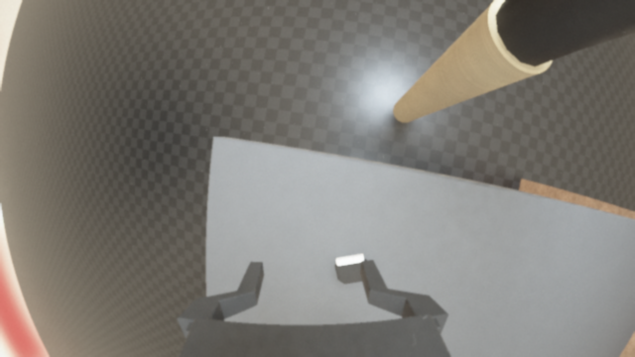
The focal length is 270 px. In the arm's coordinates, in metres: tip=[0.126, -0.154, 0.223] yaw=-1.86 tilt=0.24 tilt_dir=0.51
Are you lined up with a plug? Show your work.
Plug: pixel (349, 269)
Going straight down, the gripper lands at: (333, 210)
Error right in the picture ≈ 0.017 m
Error up in the picture ≈ -0.058 m
Picture right, in the arm's axes = (cos(yaw), sin(yaw)) = (cos(-1.86), sin(-1.86)) = (-0.285, -0.958)
Picture up, in the arm's axes = (-sin(yaw), cos(yaw)) = (0.958, -0.285)
Move = error right × picture right + error up × picture up = 0.017 × (-0.285, -0.958) + (-0.058) × (0.958, -0.285) = (-0.060, 0.000) m
Target = tip + move = (0.126, -0.154) + (-0.060, 0.000) = (0.066, -0.154) m
Length of the move = √((-0.060)² + 0.000²) = 0.060 m
Lined up (within 0.02 m)? 0.060 ≥ 0.02, so no
